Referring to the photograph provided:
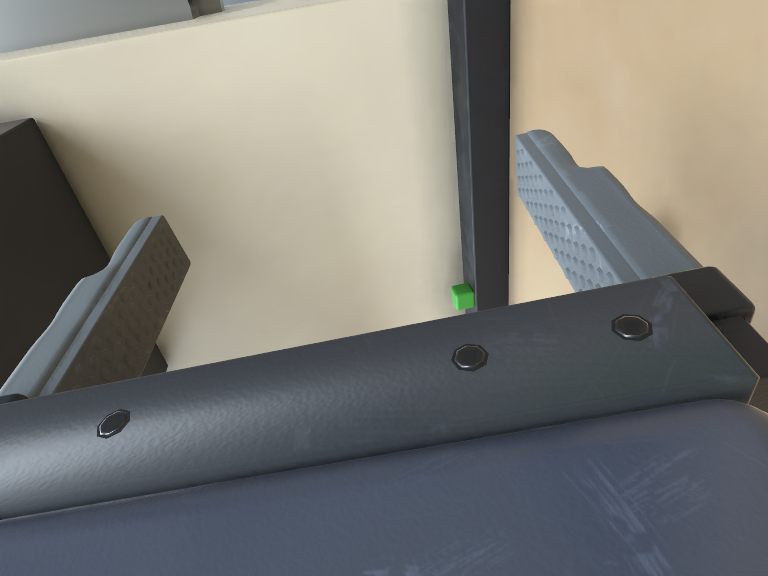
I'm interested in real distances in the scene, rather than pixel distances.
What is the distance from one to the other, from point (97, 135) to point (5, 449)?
0.38 metres

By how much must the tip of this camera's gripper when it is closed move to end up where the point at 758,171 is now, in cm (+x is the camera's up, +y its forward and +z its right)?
(1.5, 1.9, 14.8)

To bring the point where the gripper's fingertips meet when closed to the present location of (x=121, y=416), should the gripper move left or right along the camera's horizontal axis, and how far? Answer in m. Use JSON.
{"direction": "left", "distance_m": 0.023}

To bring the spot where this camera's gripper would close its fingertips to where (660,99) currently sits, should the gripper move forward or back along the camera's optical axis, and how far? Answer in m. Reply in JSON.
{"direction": "forward", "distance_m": 0.060}

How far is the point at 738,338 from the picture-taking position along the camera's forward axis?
0.07 metres

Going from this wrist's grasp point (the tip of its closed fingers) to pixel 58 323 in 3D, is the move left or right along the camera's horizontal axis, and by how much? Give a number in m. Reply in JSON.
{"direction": "left", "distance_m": 0.064}

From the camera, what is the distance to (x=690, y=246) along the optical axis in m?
0.21

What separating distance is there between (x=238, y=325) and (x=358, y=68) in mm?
274

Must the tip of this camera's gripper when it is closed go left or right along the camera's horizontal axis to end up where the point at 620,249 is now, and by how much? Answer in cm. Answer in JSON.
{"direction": "right", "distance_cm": 5.9}

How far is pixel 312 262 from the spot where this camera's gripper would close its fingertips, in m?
0.32

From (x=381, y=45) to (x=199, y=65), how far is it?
0.14 m

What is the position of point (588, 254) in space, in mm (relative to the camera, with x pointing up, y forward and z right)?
(7, 98, 42)

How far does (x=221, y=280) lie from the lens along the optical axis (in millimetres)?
462

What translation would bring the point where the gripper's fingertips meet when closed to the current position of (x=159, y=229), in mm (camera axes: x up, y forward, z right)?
(-9, -5, -56)

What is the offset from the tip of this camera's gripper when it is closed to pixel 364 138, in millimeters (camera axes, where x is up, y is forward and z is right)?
(102, 259, -3)

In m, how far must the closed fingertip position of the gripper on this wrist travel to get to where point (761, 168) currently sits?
0.15

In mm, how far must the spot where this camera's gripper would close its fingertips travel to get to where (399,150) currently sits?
287

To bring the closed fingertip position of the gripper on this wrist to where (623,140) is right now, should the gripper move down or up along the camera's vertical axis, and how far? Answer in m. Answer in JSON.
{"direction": "up", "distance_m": 0.048}

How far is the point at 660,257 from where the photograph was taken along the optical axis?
0.09 m

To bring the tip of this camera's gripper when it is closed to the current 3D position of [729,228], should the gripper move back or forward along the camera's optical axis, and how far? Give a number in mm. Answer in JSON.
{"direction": "forward", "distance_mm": 37}
